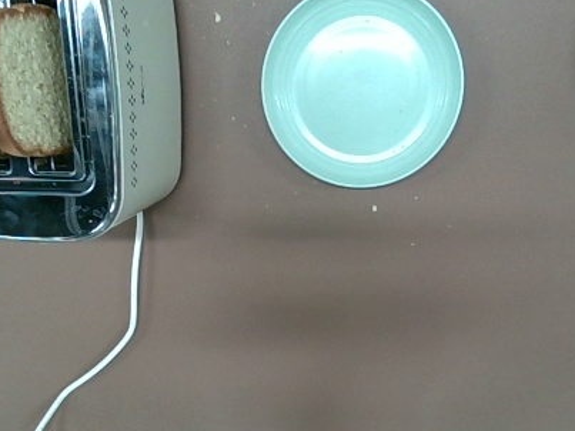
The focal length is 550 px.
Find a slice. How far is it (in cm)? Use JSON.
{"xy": [17, 47], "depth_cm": 38.0}
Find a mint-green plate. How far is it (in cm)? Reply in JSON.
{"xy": [363, 64], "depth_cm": 55.4}
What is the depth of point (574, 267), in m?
0.604
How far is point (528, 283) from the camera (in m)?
0.612
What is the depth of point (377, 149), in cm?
57.5
